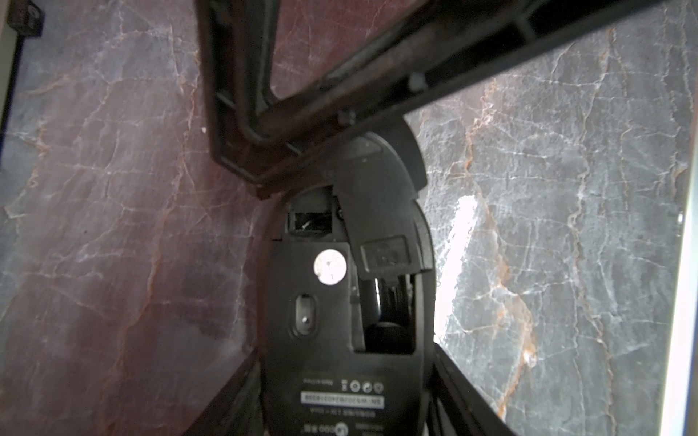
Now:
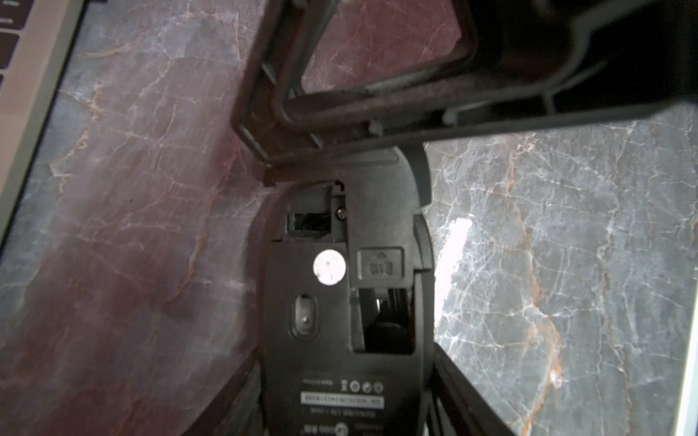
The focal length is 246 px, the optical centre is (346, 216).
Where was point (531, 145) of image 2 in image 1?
[489, 117]
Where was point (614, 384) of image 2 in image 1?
[593, 357]
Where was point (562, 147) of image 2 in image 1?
[524, 114]
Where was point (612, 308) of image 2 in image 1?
[586, 278]
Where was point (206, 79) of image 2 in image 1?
[146, 99]
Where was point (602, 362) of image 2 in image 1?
[579, 335]
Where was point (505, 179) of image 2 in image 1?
[463, 158]
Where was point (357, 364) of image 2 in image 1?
moved
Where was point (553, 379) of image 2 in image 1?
[527, 359]
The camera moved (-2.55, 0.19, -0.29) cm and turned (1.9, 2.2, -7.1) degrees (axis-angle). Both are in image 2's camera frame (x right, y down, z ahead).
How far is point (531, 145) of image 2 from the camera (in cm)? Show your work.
Match in image 1: (489, 117)
Lens distortion: small
Corrected for the turn = (489, 117) rotated by (-1.9, -2.2, 7.1) degrees = (485, 146)
Disparity in x = 485 − 531 = -46 px
Pixels from centre = 485 − 346 = 139 px
Depth = (focal length × move right − pixels from centre × move ahead) ÷ disparity = (246 × (-2.55) − 139 × (-0.29)) ÷ (-46) = (-627.3 − (-40.31)) ÷ (-46) = -586.99 ÷ (-46) = 12.8 cm
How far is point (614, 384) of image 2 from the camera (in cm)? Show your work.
Match in image 1: (593, 357)
Lens distortion: small, but non-square pixels can throw off triangulation
Depth by eye ≈ 10.8 cm
